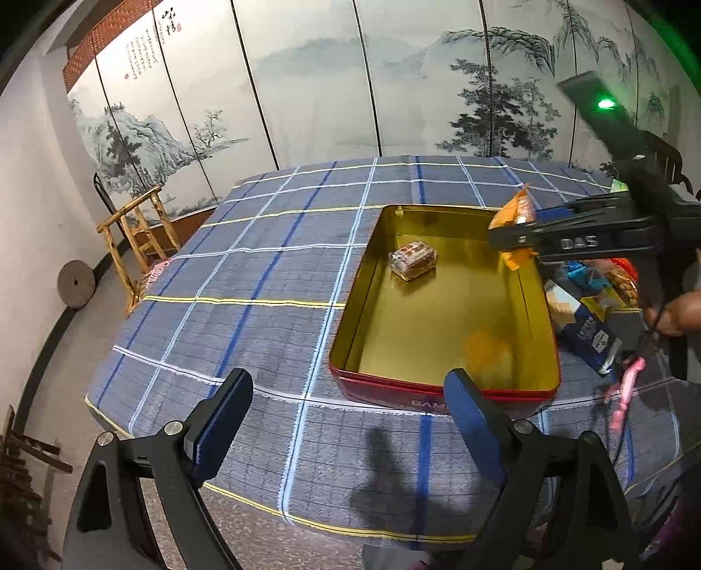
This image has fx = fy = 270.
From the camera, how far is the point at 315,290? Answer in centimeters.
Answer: Approximately 31.4 centimeters
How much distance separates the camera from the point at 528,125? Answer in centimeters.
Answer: Approximately 79.8 centimeters
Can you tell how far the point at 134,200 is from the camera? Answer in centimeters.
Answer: Approximately 92.3 centimeters
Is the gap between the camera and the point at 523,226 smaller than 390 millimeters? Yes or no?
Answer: Yes
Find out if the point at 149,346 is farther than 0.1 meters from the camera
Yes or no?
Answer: Yes
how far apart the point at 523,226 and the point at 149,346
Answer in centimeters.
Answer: Approximately 44.3 centimeters
